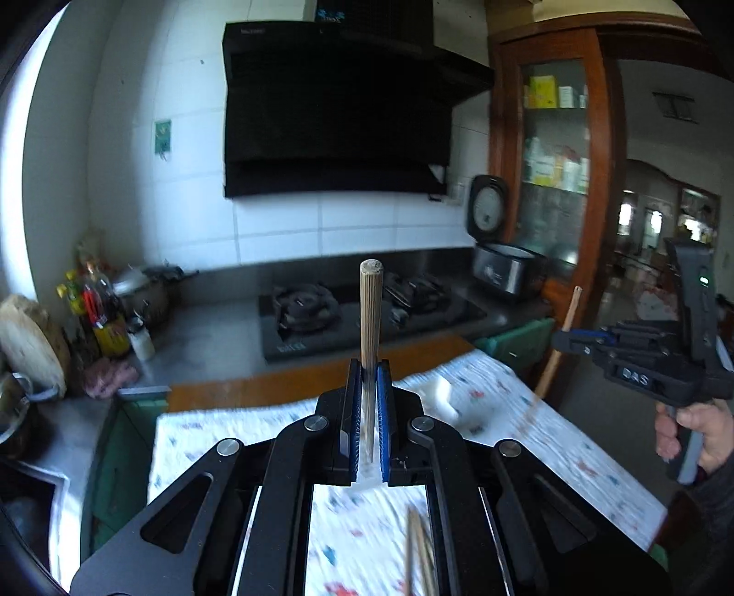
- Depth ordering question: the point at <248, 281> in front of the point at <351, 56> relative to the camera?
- nope
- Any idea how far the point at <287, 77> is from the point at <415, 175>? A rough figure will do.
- 64 cm
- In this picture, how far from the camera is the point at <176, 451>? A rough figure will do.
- 37 cm
